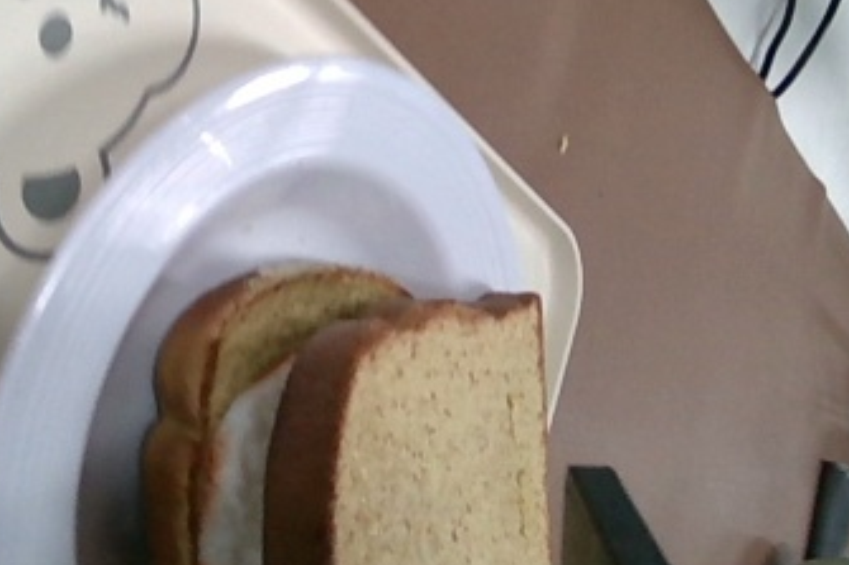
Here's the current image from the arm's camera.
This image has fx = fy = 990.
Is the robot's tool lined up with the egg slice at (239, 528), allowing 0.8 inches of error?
no
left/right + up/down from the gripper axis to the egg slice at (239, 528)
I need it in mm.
left by 14 millimeters, down by 39 millimeters
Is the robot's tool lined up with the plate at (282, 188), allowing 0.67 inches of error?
no
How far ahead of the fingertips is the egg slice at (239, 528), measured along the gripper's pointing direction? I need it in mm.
76 millimeters
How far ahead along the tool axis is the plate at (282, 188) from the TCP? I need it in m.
0.13 meters
